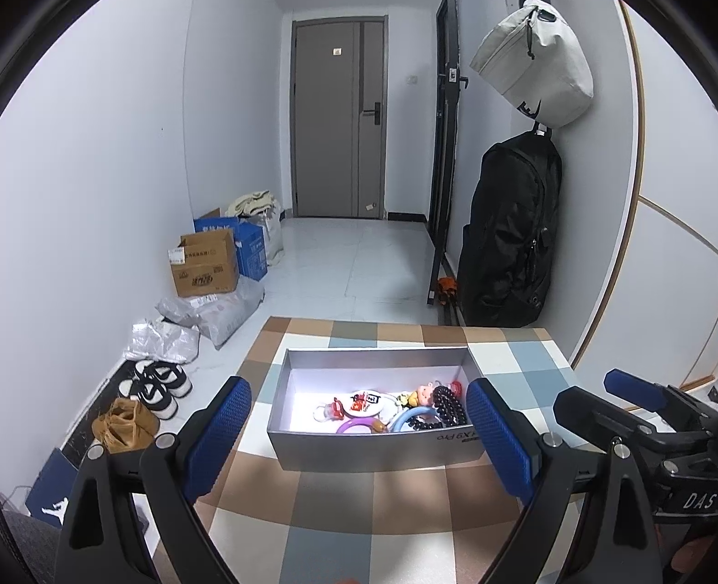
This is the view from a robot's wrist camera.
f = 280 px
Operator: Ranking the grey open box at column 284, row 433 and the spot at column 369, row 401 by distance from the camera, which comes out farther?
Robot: the spot at column 369, row 401
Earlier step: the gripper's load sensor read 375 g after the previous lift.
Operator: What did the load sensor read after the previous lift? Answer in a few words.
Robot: 375 g
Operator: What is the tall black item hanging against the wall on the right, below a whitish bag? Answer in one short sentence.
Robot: It is a black backpack.
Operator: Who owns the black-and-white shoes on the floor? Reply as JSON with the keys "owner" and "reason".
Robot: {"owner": null, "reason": "The photo can't show who owns the shoes."}
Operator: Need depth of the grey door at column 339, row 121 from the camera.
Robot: Roughly 213.7 centimetres from the viewpoint.
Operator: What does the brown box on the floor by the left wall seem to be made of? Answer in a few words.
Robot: Cardboard
